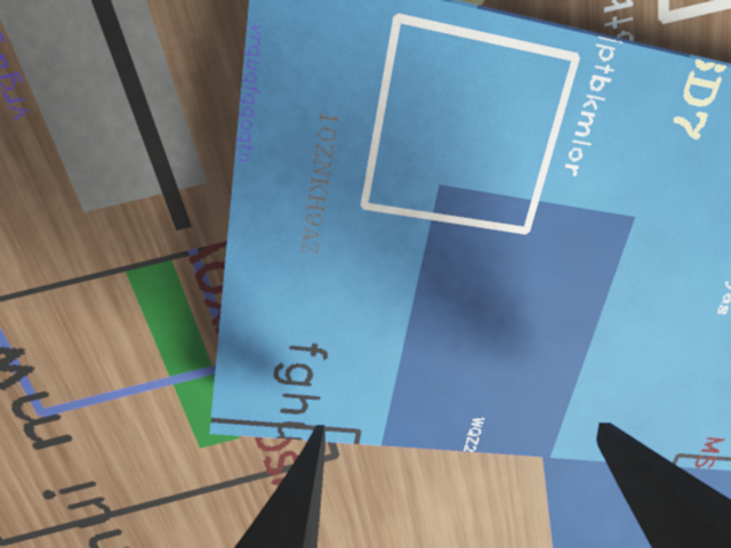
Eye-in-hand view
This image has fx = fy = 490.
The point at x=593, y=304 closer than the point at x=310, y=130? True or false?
False
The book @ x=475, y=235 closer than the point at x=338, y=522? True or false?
True
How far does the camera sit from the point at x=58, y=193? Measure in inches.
6
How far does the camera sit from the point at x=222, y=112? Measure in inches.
6
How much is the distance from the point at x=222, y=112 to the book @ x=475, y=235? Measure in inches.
3
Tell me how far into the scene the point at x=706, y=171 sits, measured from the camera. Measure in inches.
6
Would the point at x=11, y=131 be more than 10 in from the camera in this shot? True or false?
False
